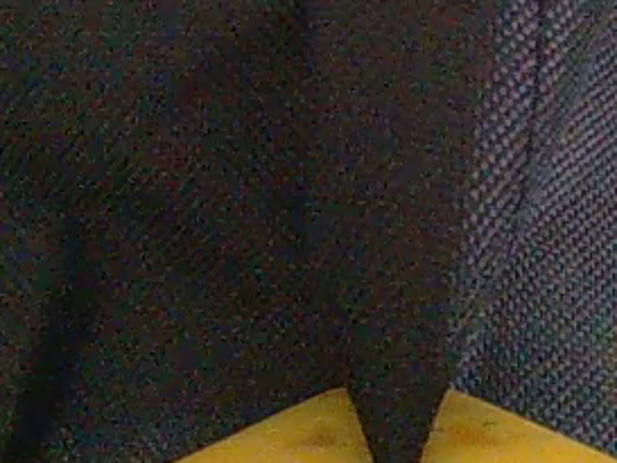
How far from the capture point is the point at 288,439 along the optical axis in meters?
0.082

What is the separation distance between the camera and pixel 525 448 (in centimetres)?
7.8

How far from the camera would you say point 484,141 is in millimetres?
84

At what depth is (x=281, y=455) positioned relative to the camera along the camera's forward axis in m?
0.080

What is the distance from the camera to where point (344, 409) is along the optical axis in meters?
0.088
